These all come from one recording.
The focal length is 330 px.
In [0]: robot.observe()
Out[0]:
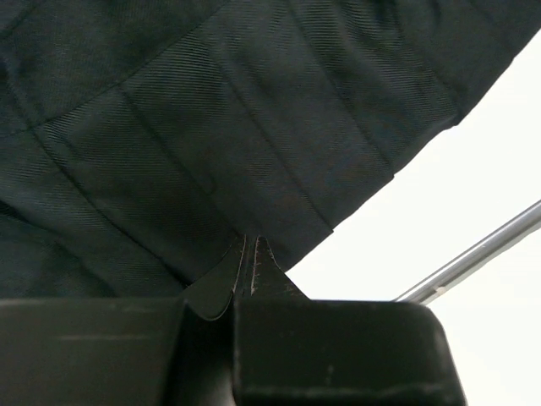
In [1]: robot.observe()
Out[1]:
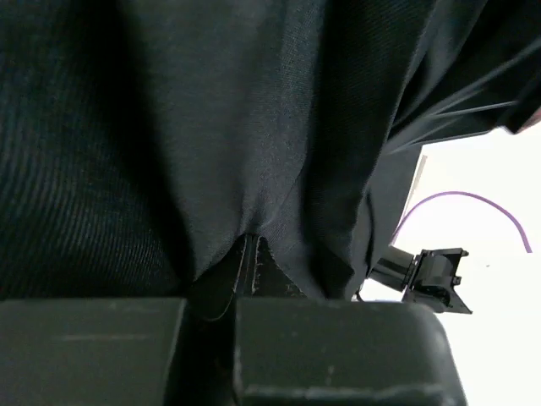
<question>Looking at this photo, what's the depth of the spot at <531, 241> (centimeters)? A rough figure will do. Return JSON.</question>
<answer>{"value_cm": 65}</answer>
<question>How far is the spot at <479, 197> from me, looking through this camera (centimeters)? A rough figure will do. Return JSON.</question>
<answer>{"value_cm": 67}</answer>
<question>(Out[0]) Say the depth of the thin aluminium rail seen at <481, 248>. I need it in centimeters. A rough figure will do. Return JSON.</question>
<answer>{"value_cm": 30}</answer>
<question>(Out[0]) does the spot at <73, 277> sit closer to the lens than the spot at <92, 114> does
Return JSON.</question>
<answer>{"value": false}</answer>
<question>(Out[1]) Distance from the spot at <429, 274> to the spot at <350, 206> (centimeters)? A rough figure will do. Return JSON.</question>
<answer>{"value_cm": 36}</answer>
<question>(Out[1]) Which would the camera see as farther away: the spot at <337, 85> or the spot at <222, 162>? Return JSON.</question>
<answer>{"value": "spot at <337, 85>"}</answer>
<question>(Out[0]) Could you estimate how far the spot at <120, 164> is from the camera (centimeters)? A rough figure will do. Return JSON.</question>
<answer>{"value_cm": 14}</answer>
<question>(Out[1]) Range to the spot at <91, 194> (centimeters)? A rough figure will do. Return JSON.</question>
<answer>{"value_cm": 7}</answer>
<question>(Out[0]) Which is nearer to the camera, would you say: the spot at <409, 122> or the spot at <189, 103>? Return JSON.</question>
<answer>{"value": "spot at <189, 103>"}</answer>
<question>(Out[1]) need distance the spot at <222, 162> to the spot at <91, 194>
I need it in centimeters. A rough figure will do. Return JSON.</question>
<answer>{"value_cm": 4}</answer>
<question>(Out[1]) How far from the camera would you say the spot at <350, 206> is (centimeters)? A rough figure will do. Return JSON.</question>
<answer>{"value_cm": 17}</answer>
